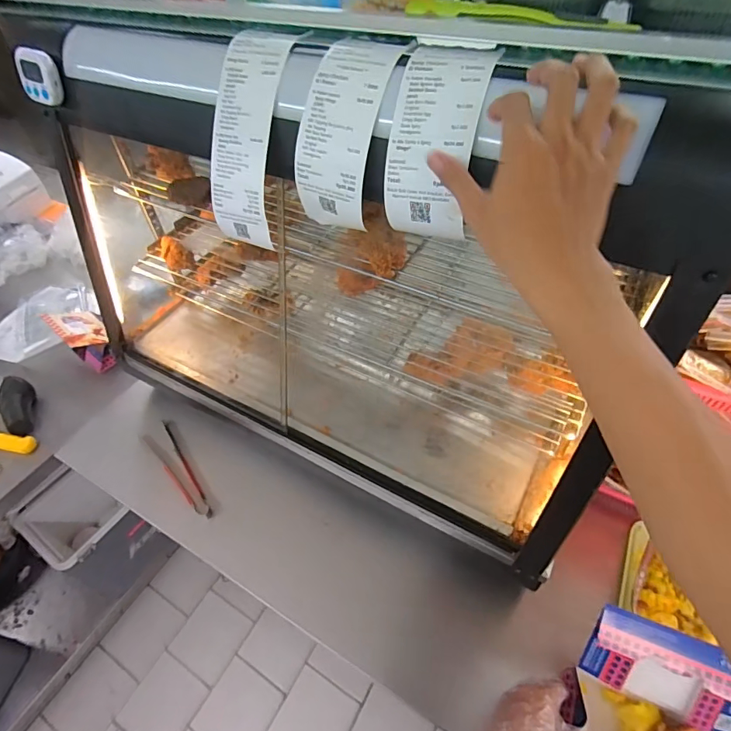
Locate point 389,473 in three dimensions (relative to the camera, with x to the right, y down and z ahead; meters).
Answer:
(0.037, 0.171, 0.689)

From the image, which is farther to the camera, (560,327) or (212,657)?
(212,657)

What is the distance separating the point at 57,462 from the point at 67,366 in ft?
0.907

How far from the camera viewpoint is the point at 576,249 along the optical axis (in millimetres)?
284

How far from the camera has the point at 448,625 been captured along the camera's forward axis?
2.696ft

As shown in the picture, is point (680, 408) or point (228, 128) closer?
point (680, 408)

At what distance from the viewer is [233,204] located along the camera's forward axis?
0.512 metres

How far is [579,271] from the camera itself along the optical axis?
281 mm

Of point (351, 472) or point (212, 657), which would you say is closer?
point (351, 472)

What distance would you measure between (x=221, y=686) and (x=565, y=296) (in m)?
1.658

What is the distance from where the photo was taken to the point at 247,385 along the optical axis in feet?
2.721

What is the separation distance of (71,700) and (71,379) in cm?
109.0

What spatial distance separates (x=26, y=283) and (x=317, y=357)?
3.847ft

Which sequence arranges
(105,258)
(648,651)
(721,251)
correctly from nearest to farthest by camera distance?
(721,251), (648,651), (105,258)

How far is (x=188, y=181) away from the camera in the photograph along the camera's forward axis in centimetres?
73.8

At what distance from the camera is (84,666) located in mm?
1432

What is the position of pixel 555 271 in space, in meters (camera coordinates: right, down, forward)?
(0.125, -0.062, 0.287)

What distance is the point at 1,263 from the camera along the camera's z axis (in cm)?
131.5

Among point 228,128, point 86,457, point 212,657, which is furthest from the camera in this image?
point 212,657

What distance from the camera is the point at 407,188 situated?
0.411m

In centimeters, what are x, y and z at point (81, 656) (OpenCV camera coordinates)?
(-92.5, 94.7, 142.2)

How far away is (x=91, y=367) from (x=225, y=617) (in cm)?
98.3

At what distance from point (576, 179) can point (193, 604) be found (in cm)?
174.3
